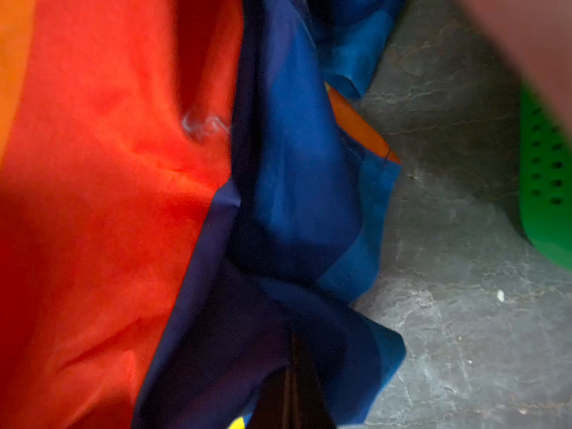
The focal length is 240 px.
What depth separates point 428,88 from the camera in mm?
137

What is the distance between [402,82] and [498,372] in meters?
0.170

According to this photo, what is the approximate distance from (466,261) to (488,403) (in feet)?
0.265

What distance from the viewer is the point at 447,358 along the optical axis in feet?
0.472

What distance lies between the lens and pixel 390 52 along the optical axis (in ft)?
0.449

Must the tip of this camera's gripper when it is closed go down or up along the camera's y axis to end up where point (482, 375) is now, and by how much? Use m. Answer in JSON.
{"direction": "down", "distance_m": 0.041}

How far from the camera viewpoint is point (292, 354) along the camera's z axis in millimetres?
80

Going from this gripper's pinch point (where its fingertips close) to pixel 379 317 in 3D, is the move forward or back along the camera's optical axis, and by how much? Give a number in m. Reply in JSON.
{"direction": "forward", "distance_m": 0.048}

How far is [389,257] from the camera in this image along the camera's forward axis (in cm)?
14.2

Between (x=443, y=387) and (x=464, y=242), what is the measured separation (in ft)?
0.268

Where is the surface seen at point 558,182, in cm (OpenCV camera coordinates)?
(12.7, -1.4, 11.1)

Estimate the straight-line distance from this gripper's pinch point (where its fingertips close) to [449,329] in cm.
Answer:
11.0

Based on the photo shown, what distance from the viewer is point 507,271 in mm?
141

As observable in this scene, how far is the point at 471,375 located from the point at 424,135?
136mm

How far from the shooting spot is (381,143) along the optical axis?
13.1cm

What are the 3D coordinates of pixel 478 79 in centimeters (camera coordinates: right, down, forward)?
(11.1, -7.3, 13.6)

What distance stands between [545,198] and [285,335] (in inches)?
5.44

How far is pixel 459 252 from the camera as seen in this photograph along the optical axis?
141 millimetres

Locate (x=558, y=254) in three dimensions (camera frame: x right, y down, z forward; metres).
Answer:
(0.135, 0.018, 0.119)

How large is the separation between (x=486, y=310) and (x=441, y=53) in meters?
0.143

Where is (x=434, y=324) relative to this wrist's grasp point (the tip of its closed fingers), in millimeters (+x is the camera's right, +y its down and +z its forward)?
(89, 12, 48)

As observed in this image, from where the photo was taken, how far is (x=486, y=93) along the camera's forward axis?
0.137 m
